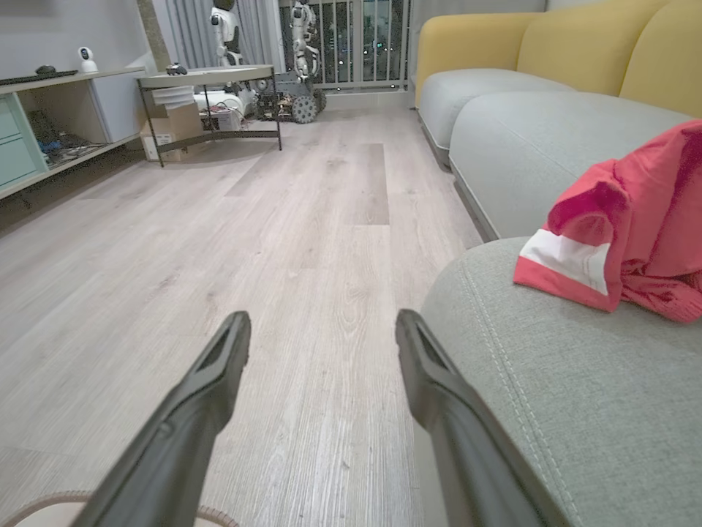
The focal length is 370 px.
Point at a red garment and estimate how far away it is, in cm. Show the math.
Pixel: (640, 242)
Endpoints: (611, 159), (665, 316)
Span in pixels = sqrt((665 - 611)^2 + (316 - 159)^2) = 166 px
Physical span ≈ 12.8 cm
Depth = focal length * physical span / span in pixels = 370 * 12.8 / 166 = 28.5 cm
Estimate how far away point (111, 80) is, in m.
1.941
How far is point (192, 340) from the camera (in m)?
0.844
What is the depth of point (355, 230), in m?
1.282
